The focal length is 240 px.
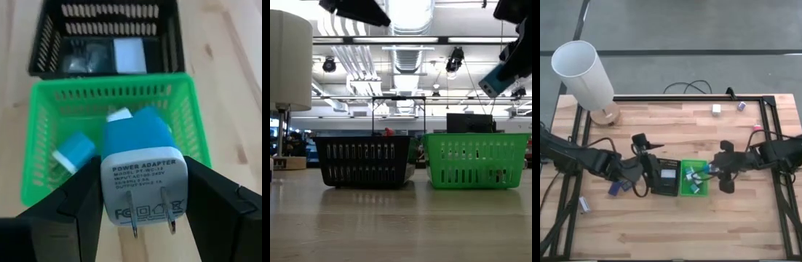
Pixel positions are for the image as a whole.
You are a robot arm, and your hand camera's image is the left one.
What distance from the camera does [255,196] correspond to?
69 millimetres

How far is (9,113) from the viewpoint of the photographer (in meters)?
0.269

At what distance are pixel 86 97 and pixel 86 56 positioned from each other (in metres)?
0.086

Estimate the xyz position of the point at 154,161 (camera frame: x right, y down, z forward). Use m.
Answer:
(0.008, 0.011, 0.084)

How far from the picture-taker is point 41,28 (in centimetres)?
25.4

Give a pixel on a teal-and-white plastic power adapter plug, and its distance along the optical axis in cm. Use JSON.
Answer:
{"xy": [139, 169], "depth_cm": 8.5}

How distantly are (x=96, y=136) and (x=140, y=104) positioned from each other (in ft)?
0.195

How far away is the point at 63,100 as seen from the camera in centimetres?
23.9

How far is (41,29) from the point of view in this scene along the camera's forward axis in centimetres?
25.3

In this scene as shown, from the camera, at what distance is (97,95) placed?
23.8cm

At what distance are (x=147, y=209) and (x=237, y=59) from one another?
28.2cm

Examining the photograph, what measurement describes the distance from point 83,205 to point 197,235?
0.154 ft

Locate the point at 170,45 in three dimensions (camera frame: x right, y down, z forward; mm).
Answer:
(45, -97, 268)

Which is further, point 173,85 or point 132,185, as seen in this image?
point 173,85

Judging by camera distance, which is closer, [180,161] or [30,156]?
[180,161]

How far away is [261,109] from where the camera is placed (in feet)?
0.920

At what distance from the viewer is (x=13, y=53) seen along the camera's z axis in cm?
30.3

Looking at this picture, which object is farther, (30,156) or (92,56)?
(92,56)
